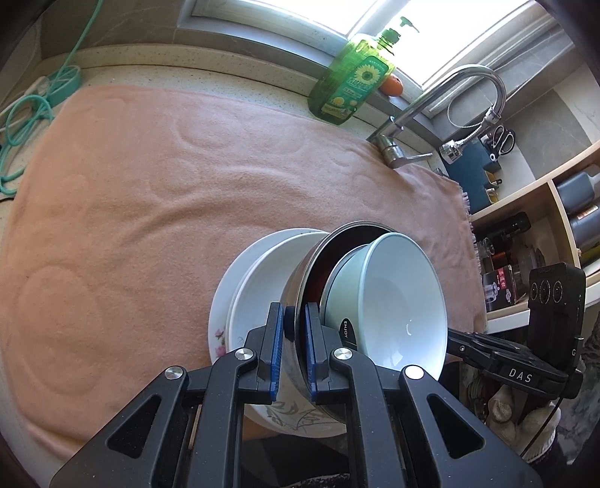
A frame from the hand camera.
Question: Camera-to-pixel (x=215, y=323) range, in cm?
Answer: ~16.3 cm

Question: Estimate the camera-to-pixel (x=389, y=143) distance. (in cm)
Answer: ~38.5 cm

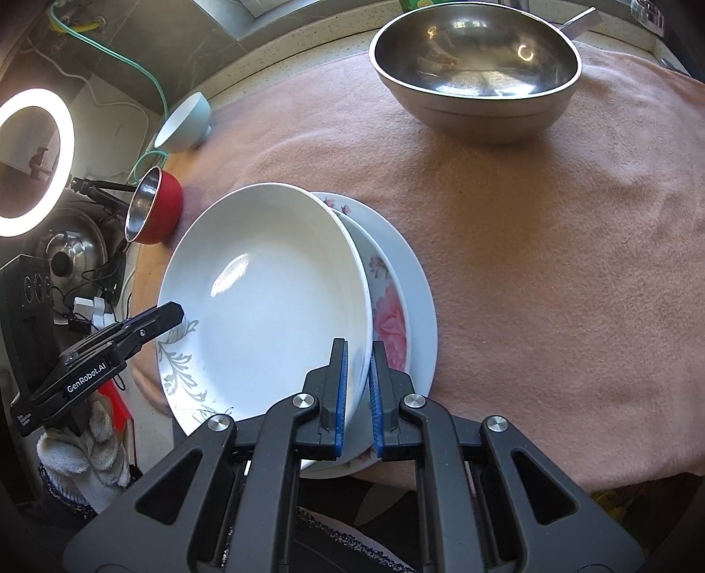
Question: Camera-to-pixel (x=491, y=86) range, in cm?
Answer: ~13.5 cm

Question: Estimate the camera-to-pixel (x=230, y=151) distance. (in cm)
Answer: ~29.1 cm

